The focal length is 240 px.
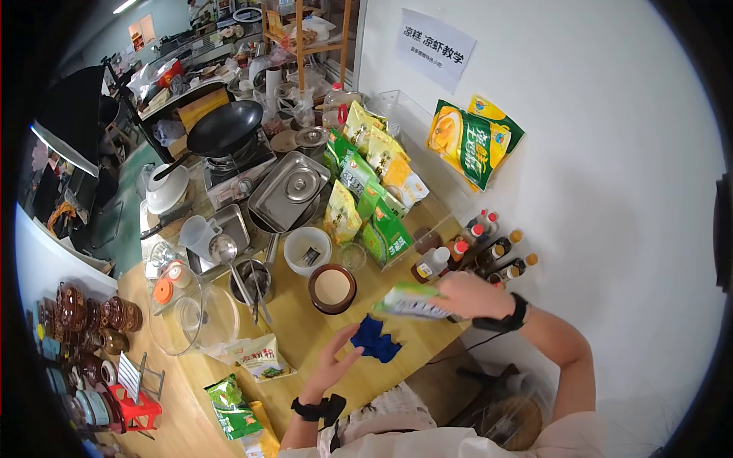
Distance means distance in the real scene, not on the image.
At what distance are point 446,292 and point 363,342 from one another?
41.5 cm

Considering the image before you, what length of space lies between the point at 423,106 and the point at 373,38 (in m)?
0.383

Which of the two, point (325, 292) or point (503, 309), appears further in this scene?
point (325, 292)

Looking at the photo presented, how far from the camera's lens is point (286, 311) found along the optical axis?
2.229 ft

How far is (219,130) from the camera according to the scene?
70.7 cm

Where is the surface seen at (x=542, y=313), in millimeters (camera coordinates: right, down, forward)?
(249, 119, 269)

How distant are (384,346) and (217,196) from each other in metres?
0.775

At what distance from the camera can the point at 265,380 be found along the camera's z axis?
56.0 cm

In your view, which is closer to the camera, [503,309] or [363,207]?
[503,309]

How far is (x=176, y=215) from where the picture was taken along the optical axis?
654 millimetres

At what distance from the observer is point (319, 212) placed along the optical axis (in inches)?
31.36

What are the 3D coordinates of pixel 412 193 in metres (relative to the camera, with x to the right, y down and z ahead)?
(0.102, -0.110, 0.634)

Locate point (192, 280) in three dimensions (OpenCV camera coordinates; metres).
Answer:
(-0.624, 0.162, 0.615)

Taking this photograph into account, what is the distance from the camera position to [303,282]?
28.76 inches

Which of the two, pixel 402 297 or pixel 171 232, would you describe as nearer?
pixel 402 297

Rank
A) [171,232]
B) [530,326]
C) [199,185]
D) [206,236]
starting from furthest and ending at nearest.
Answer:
[199,185]
[171,232]
[206,236]
[530,326]

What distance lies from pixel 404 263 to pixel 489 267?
12.00 inches

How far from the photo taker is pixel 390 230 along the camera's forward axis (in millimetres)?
646

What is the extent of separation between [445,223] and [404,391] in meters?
0.628

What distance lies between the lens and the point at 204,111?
61.98 inches

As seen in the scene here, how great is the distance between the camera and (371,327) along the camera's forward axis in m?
0.673

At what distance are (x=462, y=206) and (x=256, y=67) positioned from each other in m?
1.440

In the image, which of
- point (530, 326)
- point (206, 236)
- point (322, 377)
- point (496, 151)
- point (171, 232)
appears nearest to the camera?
point (530, 326)
